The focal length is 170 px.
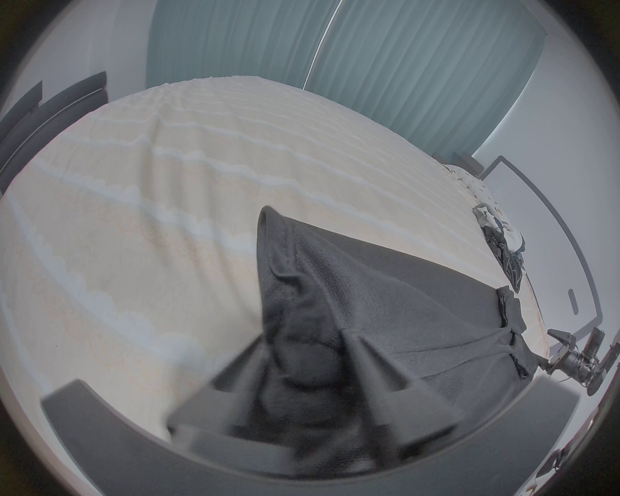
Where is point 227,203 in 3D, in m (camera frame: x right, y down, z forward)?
(-0.065, -0.035, 0.123)

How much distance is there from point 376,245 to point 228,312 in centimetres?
14.1

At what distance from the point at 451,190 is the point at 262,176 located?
2.517 feet

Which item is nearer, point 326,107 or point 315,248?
point 315,248

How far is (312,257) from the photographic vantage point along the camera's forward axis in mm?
129

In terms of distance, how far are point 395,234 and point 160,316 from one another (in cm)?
21.8

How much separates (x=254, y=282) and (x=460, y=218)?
54.2cm

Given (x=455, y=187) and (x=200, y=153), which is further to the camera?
(x=455, y=187)

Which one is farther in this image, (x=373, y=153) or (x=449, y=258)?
(x=373, y=153)

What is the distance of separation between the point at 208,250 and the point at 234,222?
0.03 metres

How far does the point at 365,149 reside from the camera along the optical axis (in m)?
0.33

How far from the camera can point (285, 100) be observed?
408 mm

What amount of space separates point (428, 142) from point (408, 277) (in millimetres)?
1760

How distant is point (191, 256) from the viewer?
3.58 inches

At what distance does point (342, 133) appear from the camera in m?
0.35

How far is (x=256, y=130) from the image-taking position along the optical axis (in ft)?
0.70

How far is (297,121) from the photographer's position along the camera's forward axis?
0.30 m

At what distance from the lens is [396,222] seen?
198 millimetres

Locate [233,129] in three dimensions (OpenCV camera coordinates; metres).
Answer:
(-0.109, -0.170, 0.195)

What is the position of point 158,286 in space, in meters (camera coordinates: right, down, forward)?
(-0.086, 0.022, 0.074)

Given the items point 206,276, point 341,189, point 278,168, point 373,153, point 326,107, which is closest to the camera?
point 206,276

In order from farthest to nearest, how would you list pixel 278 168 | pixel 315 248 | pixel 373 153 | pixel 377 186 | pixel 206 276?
pixel 373 153, pixel 377 186, pixel 278 168, pixel 315 248, pixel 206 276

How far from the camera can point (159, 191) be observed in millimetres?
105
